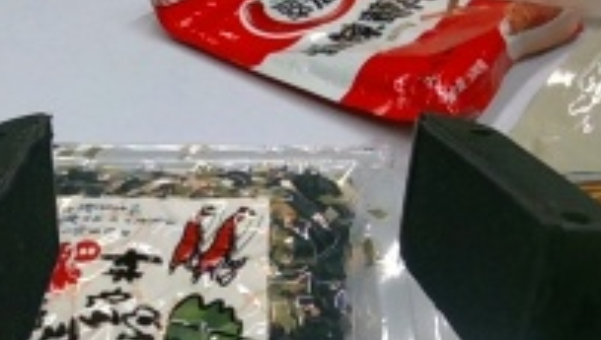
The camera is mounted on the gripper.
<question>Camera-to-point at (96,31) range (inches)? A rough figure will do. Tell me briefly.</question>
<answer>About 16 inches.</answer>
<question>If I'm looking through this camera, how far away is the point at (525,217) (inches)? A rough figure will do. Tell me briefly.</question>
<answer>Maybe 3 inches.</answer>
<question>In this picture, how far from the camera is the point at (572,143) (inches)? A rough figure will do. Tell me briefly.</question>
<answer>About 12 inches from the camera.</answer>
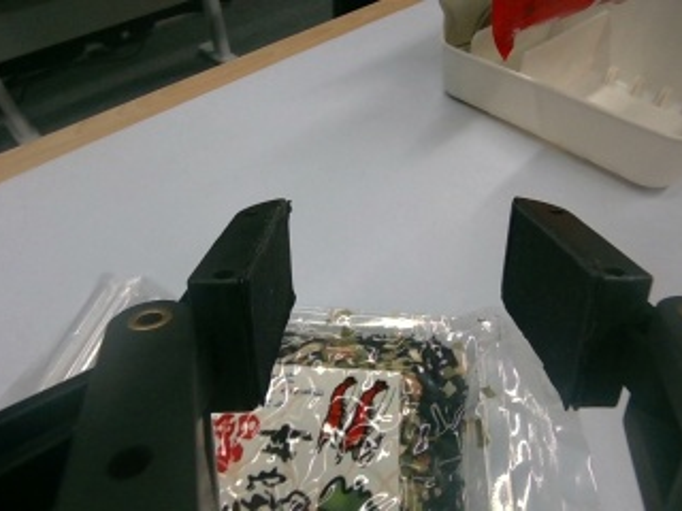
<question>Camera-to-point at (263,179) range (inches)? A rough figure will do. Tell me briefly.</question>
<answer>About 14 inches.</answer>
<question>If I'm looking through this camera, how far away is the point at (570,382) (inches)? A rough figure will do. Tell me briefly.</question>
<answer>Maybe 3 inches.</answer>
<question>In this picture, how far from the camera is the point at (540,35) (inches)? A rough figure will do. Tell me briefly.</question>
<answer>About 16 inches from the camera.</answer>
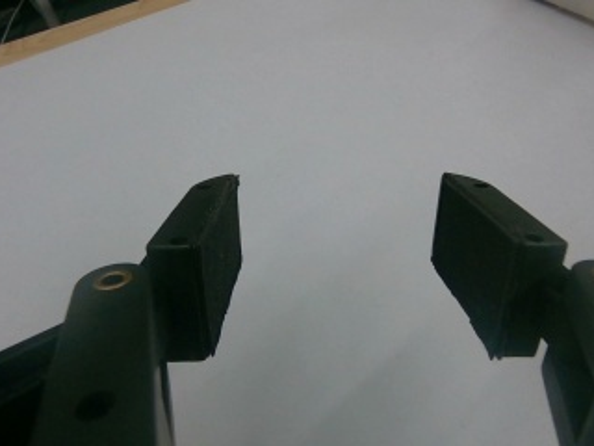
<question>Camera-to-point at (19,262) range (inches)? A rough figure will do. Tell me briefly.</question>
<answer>About 8 inches.</answer>
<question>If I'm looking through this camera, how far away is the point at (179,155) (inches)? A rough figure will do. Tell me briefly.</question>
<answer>Maybe 9 inches.</answer>
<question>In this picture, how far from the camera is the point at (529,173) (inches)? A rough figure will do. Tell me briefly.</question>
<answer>About 9 inches from the camera.</answer>
